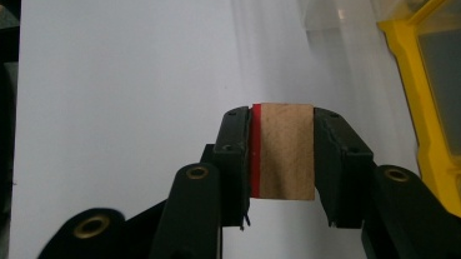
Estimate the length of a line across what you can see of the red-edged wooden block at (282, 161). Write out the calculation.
True span ≈ 2.8 cm
Endpoints: (282, 104), (282, 198)
Span in the image = 198 - 104 = 94 px
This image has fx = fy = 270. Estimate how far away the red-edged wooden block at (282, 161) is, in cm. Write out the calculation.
Distance = focal length * true span / span in the image = 270 * 2.8 / 94 = 8.0 cm
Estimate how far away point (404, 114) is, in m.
0.233
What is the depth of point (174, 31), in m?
0.244
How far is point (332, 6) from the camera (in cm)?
19.2
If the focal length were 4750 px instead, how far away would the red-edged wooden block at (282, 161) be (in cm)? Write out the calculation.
Distance = focal length * true span / span in the image = 4750 * 2.8 / 94 = 141.5 cm
